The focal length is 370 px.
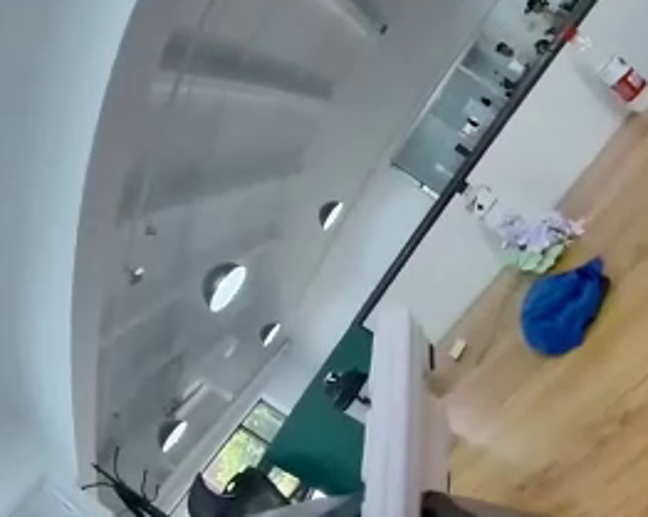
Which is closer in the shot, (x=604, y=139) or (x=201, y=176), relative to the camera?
(x=604, y=139)

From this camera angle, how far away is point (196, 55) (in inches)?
132.15

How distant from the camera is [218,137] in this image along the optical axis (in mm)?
4355

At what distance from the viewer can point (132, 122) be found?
1.396m

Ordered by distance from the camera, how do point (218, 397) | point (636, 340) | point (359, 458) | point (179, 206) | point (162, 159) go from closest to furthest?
point (636, 340) → point (359, 458) → point (162, 159) → point (179, 206) → point (218, 397)

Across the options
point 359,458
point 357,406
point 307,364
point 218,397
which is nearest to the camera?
point 357,406

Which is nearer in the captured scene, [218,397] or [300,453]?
[300,453]

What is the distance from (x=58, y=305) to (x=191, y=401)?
4697mm

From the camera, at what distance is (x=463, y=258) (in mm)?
877

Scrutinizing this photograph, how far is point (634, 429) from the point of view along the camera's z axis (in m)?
0.217

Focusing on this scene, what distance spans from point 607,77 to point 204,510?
180.5 centimetres

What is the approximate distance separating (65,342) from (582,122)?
7.538 feet

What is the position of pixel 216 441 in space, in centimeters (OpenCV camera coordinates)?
(-193.2, 304.8, 591.8)

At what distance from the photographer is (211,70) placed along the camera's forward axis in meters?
3.639

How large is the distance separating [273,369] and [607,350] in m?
7.196

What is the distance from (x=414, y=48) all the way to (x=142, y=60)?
5.159 metres

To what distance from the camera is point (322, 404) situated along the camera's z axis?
45.72 inches

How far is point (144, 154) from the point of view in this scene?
3553mm

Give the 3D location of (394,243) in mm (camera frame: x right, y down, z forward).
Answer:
(1205, -273, 6388)

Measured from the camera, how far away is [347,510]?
0.086 m

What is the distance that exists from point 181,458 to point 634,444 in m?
6.549

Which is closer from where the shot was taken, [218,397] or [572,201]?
[572,201]

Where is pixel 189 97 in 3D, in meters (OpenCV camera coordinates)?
(-1.340, -1.577, 3.599)
